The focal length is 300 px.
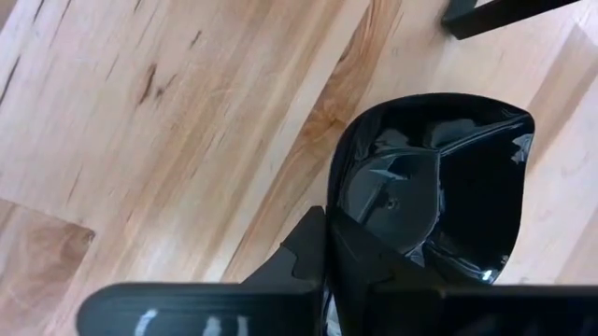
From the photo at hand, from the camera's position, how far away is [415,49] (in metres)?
0.120

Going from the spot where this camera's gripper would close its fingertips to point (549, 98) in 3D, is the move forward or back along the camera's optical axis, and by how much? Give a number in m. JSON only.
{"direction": "forward", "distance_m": 0.039}

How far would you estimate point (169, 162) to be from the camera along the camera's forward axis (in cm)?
10.0

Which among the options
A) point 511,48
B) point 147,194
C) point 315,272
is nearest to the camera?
point 315,272

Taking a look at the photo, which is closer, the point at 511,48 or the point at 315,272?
the point at 315,272

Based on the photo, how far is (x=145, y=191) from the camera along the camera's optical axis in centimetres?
9.9

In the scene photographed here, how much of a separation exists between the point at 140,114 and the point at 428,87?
10.9cm

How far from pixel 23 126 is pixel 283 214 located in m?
0.084

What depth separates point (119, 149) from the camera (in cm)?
9.4

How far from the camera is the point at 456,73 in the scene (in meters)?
0.128

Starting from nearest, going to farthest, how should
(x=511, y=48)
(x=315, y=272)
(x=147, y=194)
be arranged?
(x=315, y=272) < (x=147, y=194) < (x=511, y=48)

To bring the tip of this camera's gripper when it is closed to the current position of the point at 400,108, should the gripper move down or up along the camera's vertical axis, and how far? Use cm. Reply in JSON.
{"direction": "up", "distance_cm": 4.2}

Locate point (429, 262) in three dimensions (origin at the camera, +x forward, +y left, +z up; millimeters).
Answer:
(121, -51, -37)

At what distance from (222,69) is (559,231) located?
198mm

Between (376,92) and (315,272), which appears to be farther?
(376,92)

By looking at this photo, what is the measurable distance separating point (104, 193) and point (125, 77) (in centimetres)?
3.7

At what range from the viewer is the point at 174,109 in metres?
0.097

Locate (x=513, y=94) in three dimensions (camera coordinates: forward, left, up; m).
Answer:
(0.141, -0.100, 0.036)

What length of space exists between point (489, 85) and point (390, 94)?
52 mm

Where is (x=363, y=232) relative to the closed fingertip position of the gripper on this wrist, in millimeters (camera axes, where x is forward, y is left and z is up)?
(-26, -7, 2)

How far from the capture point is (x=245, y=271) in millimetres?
114

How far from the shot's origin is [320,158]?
0.115 meters

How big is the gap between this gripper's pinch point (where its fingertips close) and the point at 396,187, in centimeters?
3.0

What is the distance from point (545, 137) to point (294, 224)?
0.450ft

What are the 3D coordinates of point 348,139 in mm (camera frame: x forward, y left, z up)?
(113, -18, 12)

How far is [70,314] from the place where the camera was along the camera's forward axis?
9.8cm
